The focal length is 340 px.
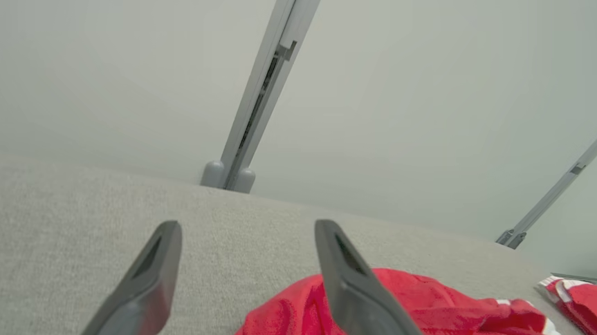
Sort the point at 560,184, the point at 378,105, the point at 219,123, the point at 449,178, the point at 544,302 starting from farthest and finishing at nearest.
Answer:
the point at 560,184 → the point at 449,178 → the point at 378,105 → the point at 219,123 → the point at 544,302

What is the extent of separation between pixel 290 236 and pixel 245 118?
0.38 m

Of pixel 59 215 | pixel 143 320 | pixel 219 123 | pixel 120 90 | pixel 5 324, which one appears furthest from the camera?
pixel 219 123

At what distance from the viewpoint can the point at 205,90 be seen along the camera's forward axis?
0.61m

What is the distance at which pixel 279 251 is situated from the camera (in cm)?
30.0

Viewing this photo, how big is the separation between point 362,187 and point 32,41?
72.2 cm

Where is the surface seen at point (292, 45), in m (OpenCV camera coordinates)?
(-0.011, -0.215, 0.618)

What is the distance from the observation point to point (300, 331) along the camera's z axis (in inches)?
6.87

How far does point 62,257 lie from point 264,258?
14.8 cm

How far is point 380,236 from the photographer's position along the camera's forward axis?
426 mm

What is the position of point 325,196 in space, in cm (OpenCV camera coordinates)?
(6.3, 7.1, 84.3)

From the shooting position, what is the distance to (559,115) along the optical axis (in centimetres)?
94.9

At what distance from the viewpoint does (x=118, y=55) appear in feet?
1.73

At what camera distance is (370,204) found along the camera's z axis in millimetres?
907

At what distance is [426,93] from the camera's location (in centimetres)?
77.1

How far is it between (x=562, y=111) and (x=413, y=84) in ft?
1.56

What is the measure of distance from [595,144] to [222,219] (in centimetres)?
118.9

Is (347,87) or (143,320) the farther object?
(347,87)

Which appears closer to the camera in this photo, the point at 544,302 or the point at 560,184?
the point at 544,302

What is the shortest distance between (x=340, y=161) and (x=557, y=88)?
0.56 metres

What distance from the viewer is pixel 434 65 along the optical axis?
738 mm

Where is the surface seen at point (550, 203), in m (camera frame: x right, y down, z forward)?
(0.781, 0.114, 1.150)
